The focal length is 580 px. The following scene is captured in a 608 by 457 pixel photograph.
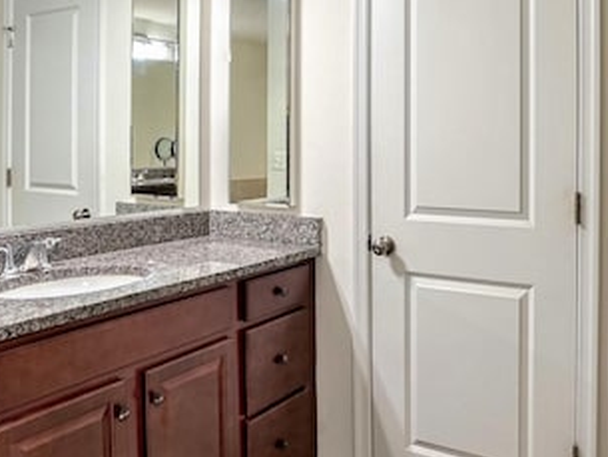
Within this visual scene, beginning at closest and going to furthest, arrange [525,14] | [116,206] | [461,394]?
[525,14]
[461,394]
[116,206]

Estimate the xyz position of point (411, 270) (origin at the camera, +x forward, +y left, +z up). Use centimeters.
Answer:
(202, -38, -14)

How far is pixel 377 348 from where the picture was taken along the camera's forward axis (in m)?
2.14

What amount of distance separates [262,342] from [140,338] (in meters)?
0.48

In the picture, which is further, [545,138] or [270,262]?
[270,262]

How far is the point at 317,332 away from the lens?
2312 millimetres

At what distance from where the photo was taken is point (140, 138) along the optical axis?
7.86 feet

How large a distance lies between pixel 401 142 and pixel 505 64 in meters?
0.45

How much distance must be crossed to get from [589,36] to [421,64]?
0.56m

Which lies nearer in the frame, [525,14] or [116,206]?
[525,14]

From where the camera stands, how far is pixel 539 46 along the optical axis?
1629 millimetres

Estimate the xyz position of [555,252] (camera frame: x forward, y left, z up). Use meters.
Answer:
(1.69, -0.77, -0.08)

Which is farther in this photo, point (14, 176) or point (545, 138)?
point (14, 176)

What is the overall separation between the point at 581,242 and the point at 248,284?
3.53 feet

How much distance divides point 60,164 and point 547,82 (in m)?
1.67

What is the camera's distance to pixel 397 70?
6.35 feet

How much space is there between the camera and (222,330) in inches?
77.3

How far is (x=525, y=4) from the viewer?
64.4 inches

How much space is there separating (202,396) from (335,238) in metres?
0.68

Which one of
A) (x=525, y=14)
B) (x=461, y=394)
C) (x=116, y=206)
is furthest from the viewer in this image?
(x=116, y=206)

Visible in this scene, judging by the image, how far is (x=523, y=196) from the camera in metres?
1.73

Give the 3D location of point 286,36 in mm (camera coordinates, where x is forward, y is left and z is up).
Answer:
(2217, 62, 740)

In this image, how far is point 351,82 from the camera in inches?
81.4
